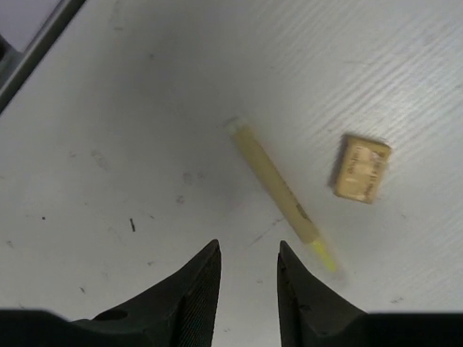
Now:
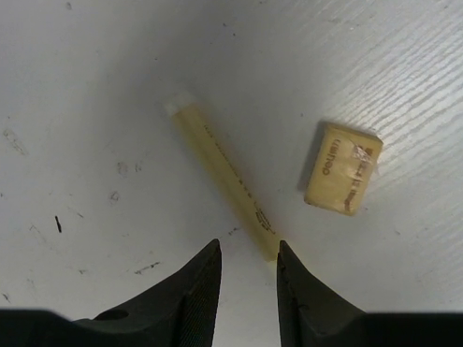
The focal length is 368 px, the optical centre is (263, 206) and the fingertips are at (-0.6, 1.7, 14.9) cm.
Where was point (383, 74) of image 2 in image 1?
[388, 98]
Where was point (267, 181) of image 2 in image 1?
[304, 181]
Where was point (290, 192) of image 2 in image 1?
[323, 188]
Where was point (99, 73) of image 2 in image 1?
[173, 105]
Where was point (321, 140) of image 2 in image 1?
[345, 148]
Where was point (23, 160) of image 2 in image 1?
[106, 174]
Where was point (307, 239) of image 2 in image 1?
[335, 225]
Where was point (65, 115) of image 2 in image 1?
[143, 138]
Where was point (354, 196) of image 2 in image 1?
[372, 189]
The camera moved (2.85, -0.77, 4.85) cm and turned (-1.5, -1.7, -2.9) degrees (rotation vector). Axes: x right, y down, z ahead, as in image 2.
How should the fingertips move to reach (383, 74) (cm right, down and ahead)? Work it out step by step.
Same point in image 1: (388, 98)
Lens distortion: small
With the camera's turn undone = (388, 98) rotated by (1.5, 1.7, 2.9) degrees = (407, 93)
Parallax in x = 407 - 383 = 24 px
Pixels from centre = 407 - 263 = 144 px
Depth = (focal length × move right - pixels from centre × move ahead) / parallax = (368 × 2.85 - 144 × 4.85) / 24 = (1048.8 - 698.4) / 24 = 350.4 / 24 = 14.6 cm
Right of the camera = (x - centre x) × depth / focal length = (383 - 263) × 14.6 / 368 = 4.8 cm
Down from the camera = (y - centre y) × depth / focal length = (74 - 206) × 14.6 / 368 = -5.2 cm
From the fingertips = (right, down, depth) - fingertips = (4.8, -5.2, 14.6) - (-0.6, 1.7, 14.9) = (5.4, -6.9, -0.3) cm
Between the fingers? no
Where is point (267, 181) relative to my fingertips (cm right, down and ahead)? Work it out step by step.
Same point in image 1: (304, 181)
Lens distortion: small
With the camera's turn undone = (304, 181) rotated by (1.5, 1.7, 2.9) degrees = (317, 174)
Parallax in x = 317 - 267 = 50 px
Pixels from centre = 317 - 263 = 54 px
Depth = (focal length × move right - pixels from centre × move ahead) / parallax = (368 × 2.85 - 54 × 4.85) / 50 = (1048.8 - 261.9) / 50 = 786.9 / 50 = 15.7 cm
Right of the camera = (x - centre x) × depth / focal length = (267 - 263) × 15.7 / 368 = 0.2 cm
Down from the camera = (y - centre y) × depth / focal length = (181 - 206) × 15.7 / 368 = -1.1 cm
From the fingertips = (right, down, depth) - fingertips = (0.2, -1.1, 15.7) - (-0.6, 1.7, 14.9) = (0.8, -2.8, 0.8) cm
Between the fingers? no
